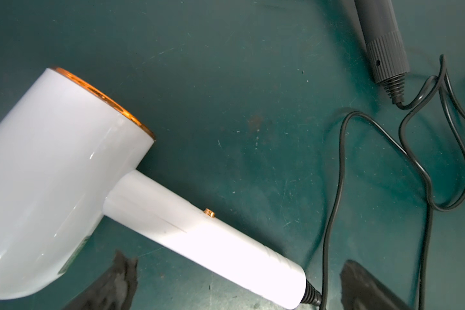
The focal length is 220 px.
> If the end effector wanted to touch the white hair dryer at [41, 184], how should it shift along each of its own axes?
3.9 inches left; 1.0 inches up; 1.1 inches forward
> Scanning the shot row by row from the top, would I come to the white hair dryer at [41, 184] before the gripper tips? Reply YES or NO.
YES
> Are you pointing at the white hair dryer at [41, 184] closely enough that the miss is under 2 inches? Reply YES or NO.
NO
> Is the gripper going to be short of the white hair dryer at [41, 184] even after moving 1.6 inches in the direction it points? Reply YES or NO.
NO
